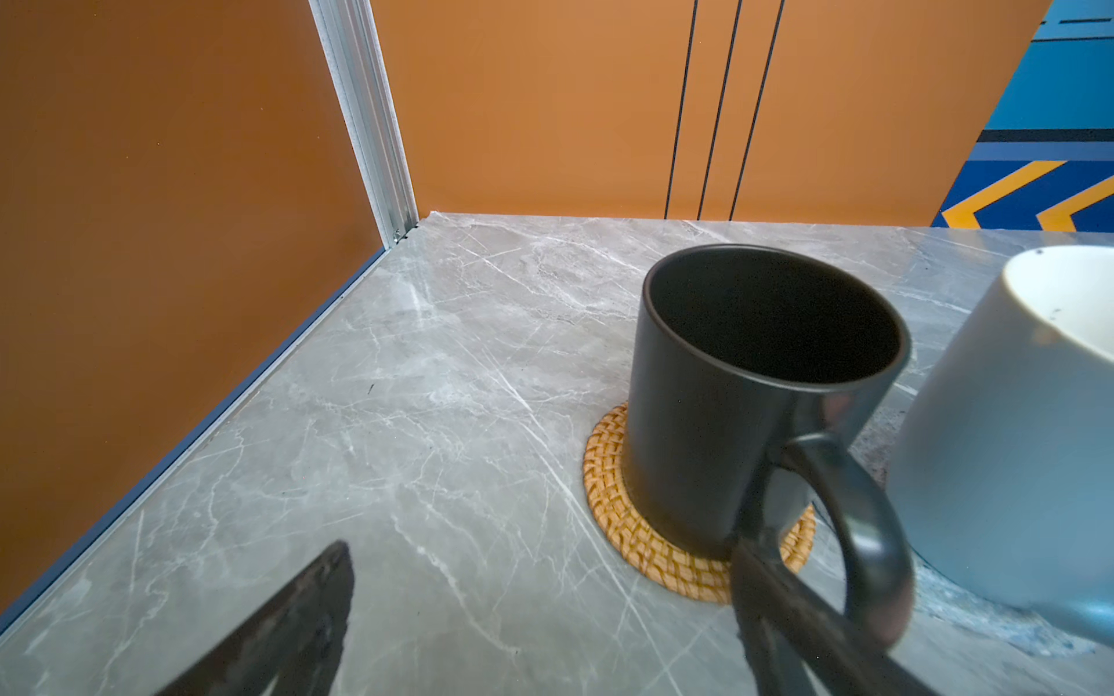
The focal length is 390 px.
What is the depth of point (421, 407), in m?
0.245
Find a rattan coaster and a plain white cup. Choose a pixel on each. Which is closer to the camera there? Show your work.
Rattan coaster: pixel (694, 576), depth ≈ 16.1 cm
Plain white cup: pixel (999, 489), depth ≈ 12.5 cm
Comparison: 12.5 < 16.1
Closer: plain white cup
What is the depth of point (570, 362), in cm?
26.9
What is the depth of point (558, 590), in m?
0.164
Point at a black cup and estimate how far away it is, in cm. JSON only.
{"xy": [771, 346], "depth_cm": 17.4}
